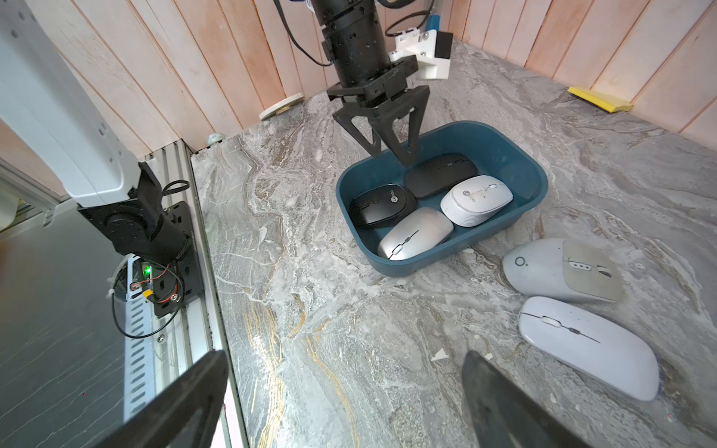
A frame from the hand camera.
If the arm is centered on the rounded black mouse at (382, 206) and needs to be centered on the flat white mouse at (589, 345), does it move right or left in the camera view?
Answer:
right
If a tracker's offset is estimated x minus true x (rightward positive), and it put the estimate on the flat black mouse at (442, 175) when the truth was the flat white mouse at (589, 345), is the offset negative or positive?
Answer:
negative
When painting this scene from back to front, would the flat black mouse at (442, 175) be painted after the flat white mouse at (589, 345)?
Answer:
no
